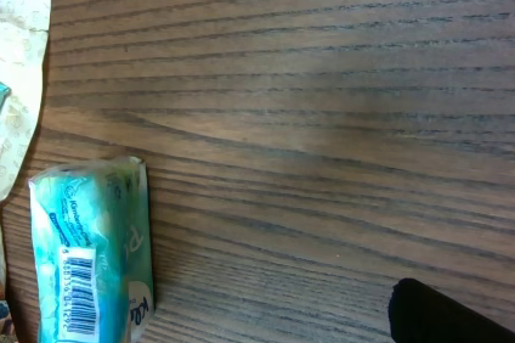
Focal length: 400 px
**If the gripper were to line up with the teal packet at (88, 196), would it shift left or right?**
Left

